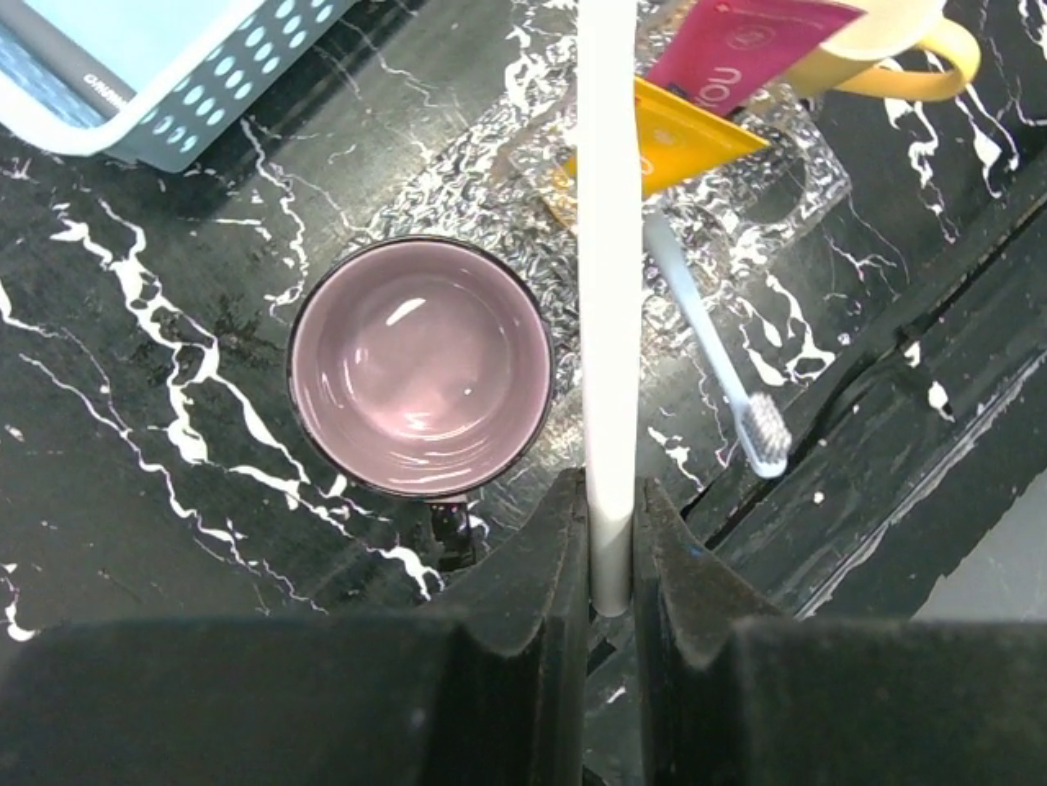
grip width for the purple cup at column 419, row 352 = 0.087 m
the yellow cup at column 853, row 49 camera range = 0.250 m
camera-to-toothbrush at column 763, row 433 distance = 0.203 m
depth to the purple cup at column 419, row 352 = 0.319 m
